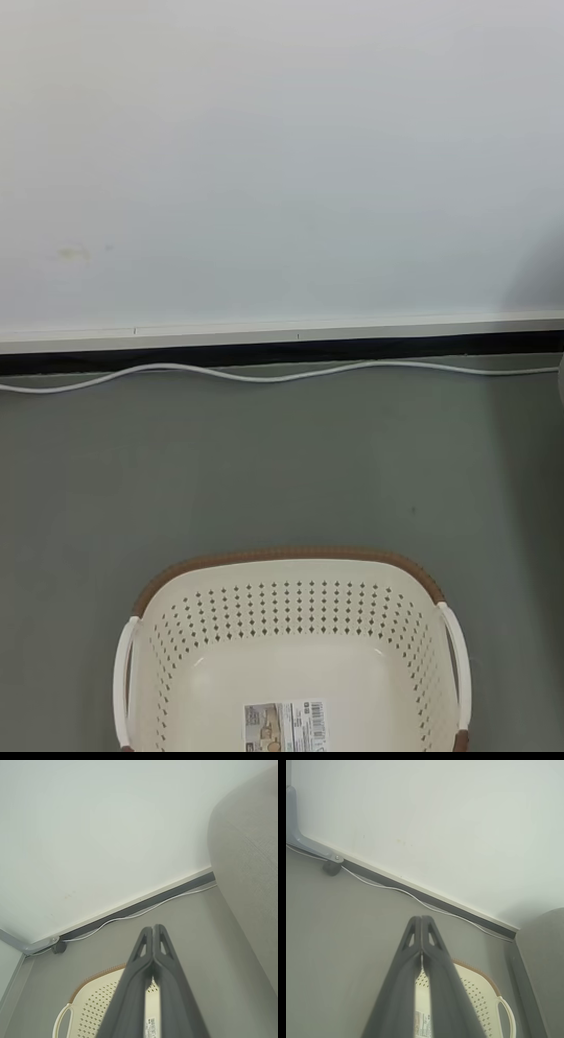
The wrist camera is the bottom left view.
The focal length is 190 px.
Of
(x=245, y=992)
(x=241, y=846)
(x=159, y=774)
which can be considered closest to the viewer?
(x=241, y=846)

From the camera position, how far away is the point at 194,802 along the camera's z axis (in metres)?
0.585

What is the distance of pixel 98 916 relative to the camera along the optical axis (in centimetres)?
86.6

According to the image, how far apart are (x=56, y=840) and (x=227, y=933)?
24.44 inches

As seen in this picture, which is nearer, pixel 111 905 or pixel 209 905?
pixel 209 905

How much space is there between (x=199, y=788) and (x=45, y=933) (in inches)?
34.78

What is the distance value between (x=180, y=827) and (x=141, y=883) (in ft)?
0.834

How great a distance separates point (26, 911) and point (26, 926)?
0.101m

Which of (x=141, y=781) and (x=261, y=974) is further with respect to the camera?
(x=141, y=781)

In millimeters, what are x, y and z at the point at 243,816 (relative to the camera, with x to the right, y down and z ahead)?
(181, -144, 330)

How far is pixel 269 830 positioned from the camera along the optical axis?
263 millimetres

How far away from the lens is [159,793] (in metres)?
0.571

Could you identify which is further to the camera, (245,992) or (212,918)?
(212,918)

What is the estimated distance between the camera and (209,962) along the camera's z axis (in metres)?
0.522

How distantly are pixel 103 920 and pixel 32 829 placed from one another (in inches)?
17.28

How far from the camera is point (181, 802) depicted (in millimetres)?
586

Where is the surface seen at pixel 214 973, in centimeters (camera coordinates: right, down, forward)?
(20.4, 20.4, 49.4)

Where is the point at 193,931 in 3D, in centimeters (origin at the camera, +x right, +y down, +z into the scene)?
(18.5, 11.0, 63.2)

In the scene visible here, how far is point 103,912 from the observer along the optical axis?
858 millimetres

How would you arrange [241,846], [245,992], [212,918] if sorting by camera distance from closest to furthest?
1. [241,846]
2. [245,992]
3. [212,918]

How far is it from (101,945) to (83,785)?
0.573m

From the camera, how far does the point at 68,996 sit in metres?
0.701

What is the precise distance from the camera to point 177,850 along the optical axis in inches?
26.98
